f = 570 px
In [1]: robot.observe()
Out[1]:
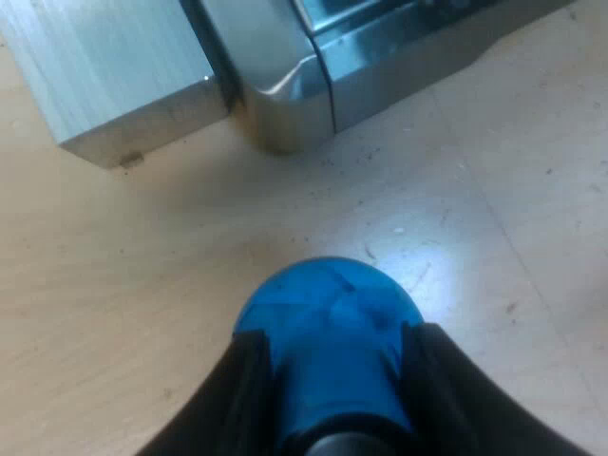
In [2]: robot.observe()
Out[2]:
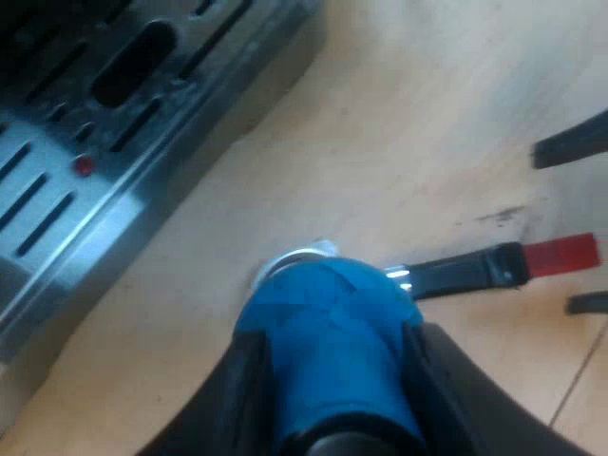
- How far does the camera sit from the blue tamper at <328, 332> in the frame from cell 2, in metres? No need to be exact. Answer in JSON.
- {"result_m": 0.12}
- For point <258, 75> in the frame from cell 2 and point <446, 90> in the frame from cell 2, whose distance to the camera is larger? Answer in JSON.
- {"result": "point <446, 90> in the frame from cell 2"}
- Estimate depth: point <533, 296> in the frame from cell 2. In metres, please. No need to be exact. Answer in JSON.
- {"result_m": 0.36}
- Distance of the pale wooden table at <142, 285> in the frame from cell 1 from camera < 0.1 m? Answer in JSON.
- {"result": false}
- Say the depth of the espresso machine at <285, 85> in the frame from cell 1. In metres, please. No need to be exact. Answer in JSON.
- {"result_m": 0.17}
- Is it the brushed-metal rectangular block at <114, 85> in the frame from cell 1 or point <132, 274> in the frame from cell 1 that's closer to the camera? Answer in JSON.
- {"result": "brushed-metal rectangular block at <114, 85> in the frame from cell 1"}
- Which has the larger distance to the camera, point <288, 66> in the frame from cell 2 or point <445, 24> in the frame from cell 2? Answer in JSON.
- {"result": "point <445, 24> in the frame from cell 2"}
